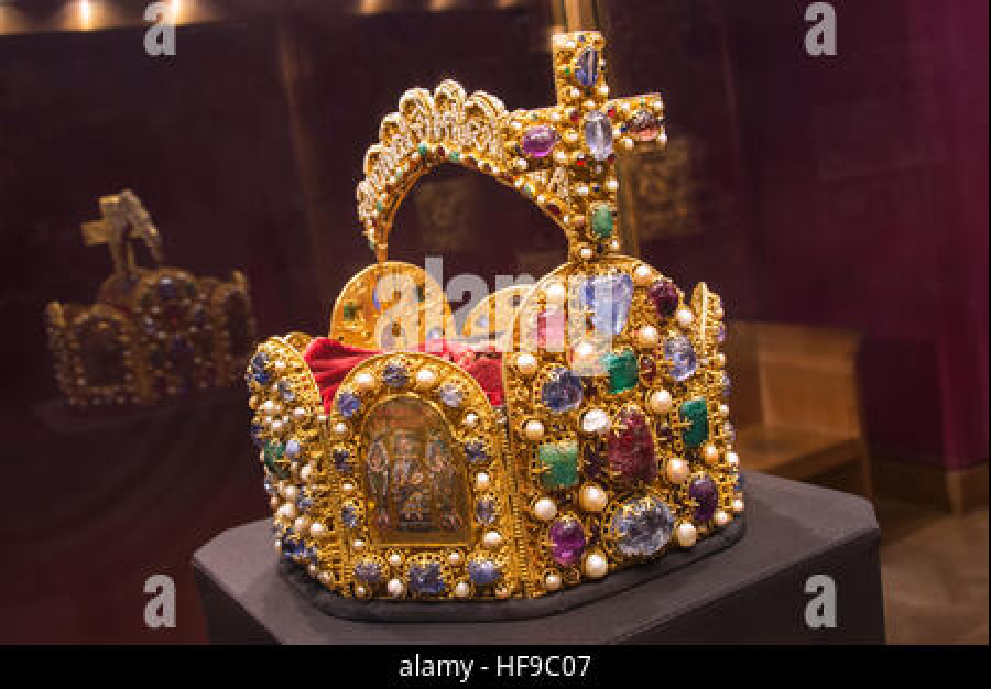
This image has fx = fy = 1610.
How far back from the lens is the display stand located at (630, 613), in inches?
27.9 inches
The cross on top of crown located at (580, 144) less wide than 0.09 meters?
yes
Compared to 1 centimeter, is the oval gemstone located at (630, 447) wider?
yes
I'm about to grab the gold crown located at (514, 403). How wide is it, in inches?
8.6 inches
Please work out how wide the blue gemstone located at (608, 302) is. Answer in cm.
2.7 centimeters
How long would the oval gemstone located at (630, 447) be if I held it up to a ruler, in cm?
3.3 centimeters
